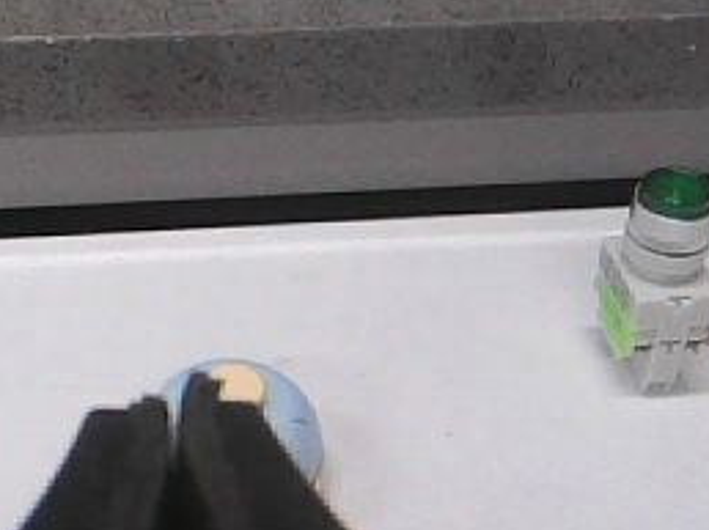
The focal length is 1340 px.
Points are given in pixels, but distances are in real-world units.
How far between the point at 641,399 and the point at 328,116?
0.158 m

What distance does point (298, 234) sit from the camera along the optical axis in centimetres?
56.4

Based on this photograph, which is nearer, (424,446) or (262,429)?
(262,429)

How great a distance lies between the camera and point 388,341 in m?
0.519

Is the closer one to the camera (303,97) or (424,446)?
(424,446)

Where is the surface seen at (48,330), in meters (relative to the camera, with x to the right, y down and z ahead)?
(-0.116, 0.026, 0.505)

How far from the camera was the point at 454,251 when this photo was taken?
1.851 feet

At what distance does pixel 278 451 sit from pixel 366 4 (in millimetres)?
432

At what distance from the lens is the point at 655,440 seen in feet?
1.611

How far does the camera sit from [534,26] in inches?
20.69

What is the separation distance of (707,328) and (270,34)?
7.36 inches

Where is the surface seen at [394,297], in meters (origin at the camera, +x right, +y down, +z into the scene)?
(0.015, 0.013, 0.539)

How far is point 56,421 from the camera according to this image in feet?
1.540

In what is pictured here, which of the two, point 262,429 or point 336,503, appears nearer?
point 262,429

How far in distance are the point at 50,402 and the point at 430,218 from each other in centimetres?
18.7

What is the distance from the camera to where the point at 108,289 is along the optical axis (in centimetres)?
52.6

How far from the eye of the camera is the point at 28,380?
483 millimetres

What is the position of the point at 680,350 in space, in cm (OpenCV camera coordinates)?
(11.2, 2.9, 49.4)

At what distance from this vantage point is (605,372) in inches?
20.28

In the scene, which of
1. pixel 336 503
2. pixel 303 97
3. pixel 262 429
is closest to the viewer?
pixel 262 429

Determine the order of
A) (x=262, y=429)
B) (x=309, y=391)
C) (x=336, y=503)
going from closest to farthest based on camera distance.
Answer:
1. (x=262, y=429)
2. (x=336, y=503)
3. (x=309, y=391)

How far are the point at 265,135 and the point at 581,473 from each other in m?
0.178
